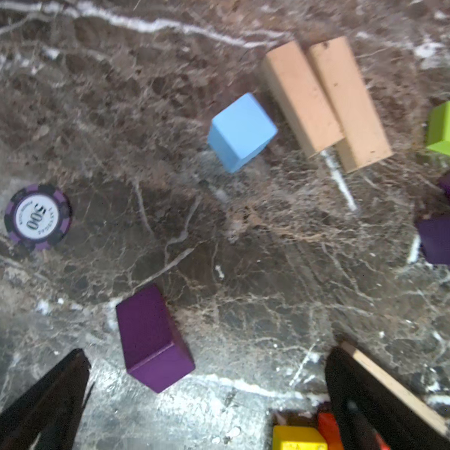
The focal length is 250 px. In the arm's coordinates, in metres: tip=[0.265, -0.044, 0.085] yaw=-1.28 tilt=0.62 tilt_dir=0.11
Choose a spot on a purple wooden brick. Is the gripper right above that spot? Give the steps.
Purple wooden brick: pixel (157, 357)
Where the gripper would land: (191, 316)
Offset right in the image: about -0.020 m
Offset up in the image: about -0.013 m
Image right, in the arm's axes = (cos(yaw), sin(yaw)) = (cos(-1.28), sin(-1.28)) = (0.287, -0.958)
Image up, in the arm's axes = (-sin(yaw), cos(yaw)) = (0.958, 0.287)
Move = offset right * image right + offset up * image up = -0.020 * (0.287, -0.958) + (-0.013) * (0.958, 0.287) = (-0.018, 0.015) m
Goal = tip + move = (0.265, -0.044) + (-0.018, 0.015) = (0.247, -0.029) m
Distance to move = sqrt((-0.018)^2 + 0.015^2) = 0.023 m
Lined up (within 0.02 m)? 0.023 >= 0.02, so no
